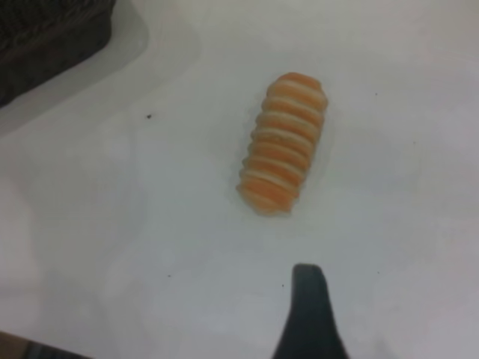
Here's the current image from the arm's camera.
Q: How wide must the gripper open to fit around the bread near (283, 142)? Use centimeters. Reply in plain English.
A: To grasp the bread near (283, 142), the gripper must open about 6.1 centimeters.
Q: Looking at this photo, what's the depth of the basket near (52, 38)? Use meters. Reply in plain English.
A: The basket near (52, 38) is at a depth of 0.452 meters.
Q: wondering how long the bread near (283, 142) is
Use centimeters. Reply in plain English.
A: Judging from the image, the bread near (283, 142) is about 14.5 centimeters long.
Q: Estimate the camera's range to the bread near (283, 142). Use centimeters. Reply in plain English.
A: The bread near (283, 142) sits 41.8 centimeters from the camera.
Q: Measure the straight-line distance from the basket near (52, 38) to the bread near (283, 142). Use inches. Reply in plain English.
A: A string stretched from the basket near (52, 38) to the bread near (283, 142) would measure 9.8 inches.
